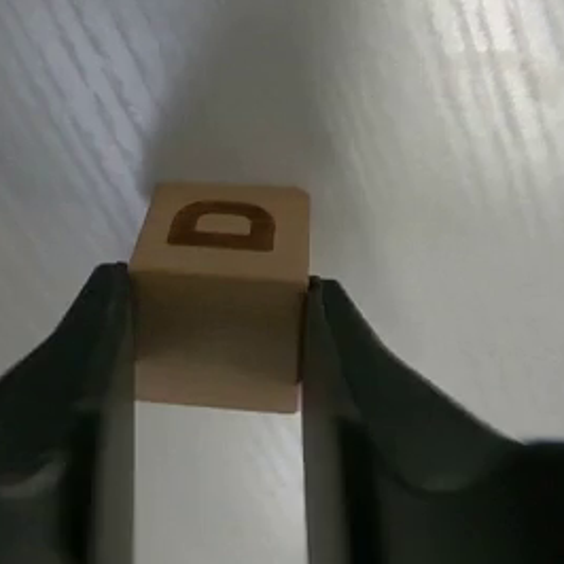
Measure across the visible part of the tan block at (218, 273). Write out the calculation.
True size ≈ 4.0 cm
Edge pixels: (209, 407), (225, 184)
Size in pixels = √((225 − 209)² + (407 − 184)²) = 224 px
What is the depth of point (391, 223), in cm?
16.2
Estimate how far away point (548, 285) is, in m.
0.17
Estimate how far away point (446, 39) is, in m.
0.14
